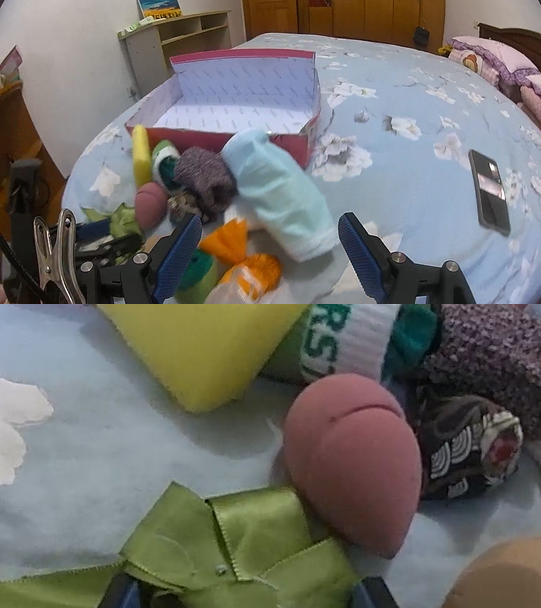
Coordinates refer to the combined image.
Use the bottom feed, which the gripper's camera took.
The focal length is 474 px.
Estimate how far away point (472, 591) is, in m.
0.113
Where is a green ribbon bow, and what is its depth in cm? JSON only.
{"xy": [258, 593], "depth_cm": 10.7}
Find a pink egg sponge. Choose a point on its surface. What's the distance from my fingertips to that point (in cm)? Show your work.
Where the fingertips would meet: pixel (244, 587), depth ~ 13.1 cm
Pink egg sponge: pixel (355, 462), depth ~ 12.0 cm
Forward = object depth - fingertip depth = 12.0 - 13.1 = -1.1 cm
Right of the fingertips ~ 2.9 cm
Down from the fingertips ~ -3.5 cm
Straight-line distance = sqrt(forward**2 + right**2 + down**2) = sqrt((-1.1)**2 + 2.9**2 + (-3.5)**2) = 4.7 cm
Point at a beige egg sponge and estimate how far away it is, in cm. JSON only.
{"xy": [517, 605], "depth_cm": 10.3}
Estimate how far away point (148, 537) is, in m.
0.114
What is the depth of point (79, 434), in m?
0.141
